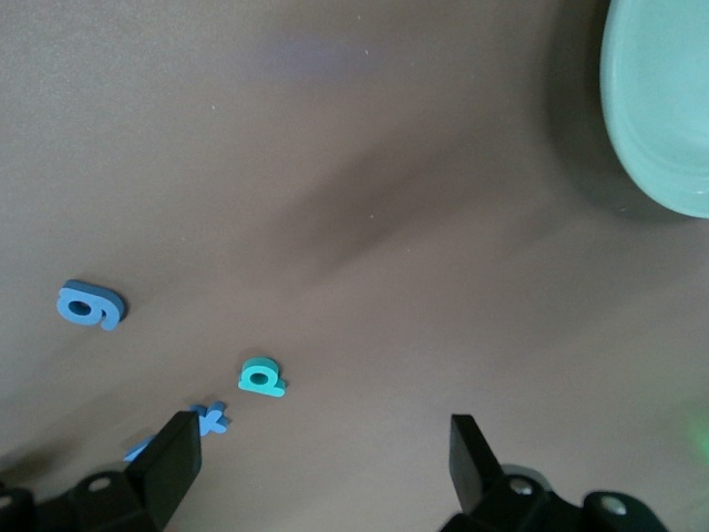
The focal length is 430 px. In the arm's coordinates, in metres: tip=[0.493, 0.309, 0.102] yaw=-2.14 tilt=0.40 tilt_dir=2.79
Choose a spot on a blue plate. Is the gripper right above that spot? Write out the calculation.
Blue plate: pixel (656, 39)
Spot straight below the gripper: (320, 280)
Error right in the image ≈ 0.166 m
Error up in the image ≈ 0.128 m
Image right, in the arm's axes = (cos(yaw), sin(yaw)) = (cos(-2.14), sin(-2.14)) = (-0.539, -0.842)
Image up, in the arm's axes = (-sin(yaw), cos(yaw)) = (0.842, -0.539)
Move = error right · image right + error up · image up = 0.166 · (-0.539, -0.842) + 0.128 · (0.842, -0.539) = (0.018, -0.209) m
Goal = tip + move = (0.493, 0.309) + (0.018, -0.209) = (0.511, 0.100) m
Distance to move = √(0.018² + (-0.209)²) = 0.210 m
Lined up (within 0.02 m)? 0.210 ≥ 0.02, so no
